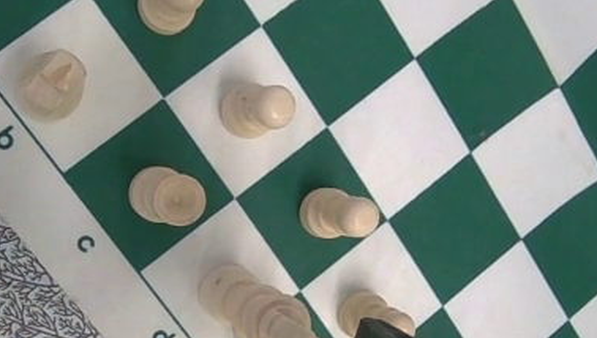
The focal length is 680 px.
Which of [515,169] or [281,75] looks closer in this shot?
[281,75]

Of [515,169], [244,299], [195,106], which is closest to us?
[244,299]

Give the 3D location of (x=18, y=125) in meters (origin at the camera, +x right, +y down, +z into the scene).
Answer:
(-0.079, -0.013, 0.183)

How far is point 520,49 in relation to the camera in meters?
0.246

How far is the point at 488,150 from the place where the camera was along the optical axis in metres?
0.243

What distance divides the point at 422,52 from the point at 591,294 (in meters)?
0.109

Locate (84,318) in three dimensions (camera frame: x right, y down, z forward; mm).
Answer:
(-63, 44, 191)

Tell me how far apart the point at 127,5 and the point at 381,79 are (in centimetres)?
8.3

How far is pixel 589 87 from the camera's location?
25.7 cm

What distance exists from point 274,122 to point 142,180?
40 mm

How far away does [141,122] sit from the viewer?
196 mm

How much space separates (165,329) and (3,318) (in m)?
0.048

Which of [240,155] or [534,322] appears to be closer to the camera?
[240,155]

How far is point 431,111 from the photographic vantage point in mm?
234

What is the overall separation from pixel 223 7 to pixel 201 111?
0.031m

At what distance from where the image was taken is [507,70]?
9.61 inches

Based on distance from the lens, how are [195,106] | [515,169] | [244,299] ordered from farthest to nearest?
[515,169]
[195,106]
[244,299]

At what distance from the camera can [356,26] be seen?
0.222 metres

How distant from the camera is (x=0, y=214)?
18.1 cm

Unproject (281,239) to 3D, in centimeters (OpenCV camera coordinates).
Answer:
(-0.6, 2.2, 21.4)

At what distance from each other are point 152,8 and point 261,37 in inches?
1.43

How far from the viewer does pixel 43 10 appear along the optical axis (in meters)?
0.185
